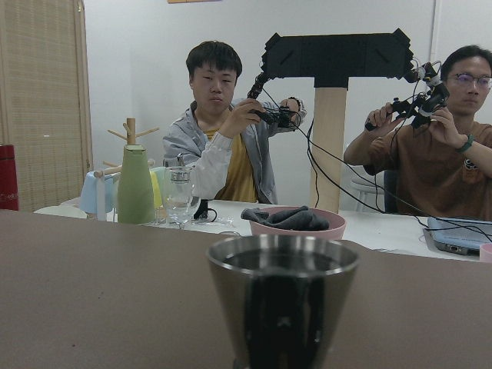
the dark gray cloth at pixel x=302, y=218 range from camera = 27.7 in.
